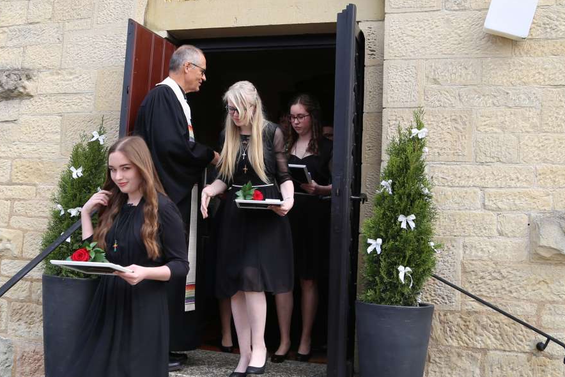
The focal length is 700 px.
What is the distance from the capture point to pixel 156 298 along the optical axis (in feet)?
9.84

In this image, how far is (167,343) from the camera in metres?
3.00

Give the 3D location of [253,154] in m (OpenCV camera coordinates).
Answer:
(-0.17, -0.20, 4.08)

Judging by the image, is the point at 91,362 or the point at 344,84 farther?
the point at 344,84

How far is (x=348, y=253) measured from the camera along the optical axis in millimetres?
4059

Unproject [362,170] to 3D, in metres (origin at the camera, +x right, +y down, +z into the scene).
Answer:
(0.51, -0.12, 4.56)

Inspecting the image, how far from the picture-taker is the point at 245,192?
12.7 feet

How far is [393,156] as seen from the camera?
389 centimetres

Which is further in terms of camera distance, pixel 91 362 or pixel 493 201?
pixel 493 201

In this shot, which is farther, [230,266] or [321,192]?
[321,192]

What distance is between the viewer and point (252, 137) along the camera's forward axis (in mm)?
4096

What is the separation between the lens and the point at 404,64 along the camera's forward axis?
4.40m

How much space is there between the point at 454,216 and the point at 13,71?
11.0ft

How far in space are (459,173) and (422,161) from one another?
0.41 meters

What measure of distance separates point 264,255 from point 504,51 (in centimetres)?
189

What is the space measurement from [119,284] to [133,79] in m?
1.92

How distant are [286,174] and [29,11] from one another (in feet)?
8.44

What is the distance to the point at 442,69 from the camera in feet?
14.2

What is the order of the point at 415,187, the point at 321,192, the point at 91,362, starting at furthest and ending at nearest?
the point at 321,192 → the point at 415,187 → the point at 91,362

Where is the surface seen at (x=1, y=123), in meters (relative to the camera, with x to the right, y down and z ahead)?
(-2.13, -0.50, 5.20)

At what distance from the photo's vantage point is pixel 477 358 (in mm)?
4155

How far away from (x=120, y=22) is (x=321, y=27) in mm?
1449

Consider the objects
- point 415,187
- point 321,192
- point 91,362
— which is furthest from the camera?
point 321,192
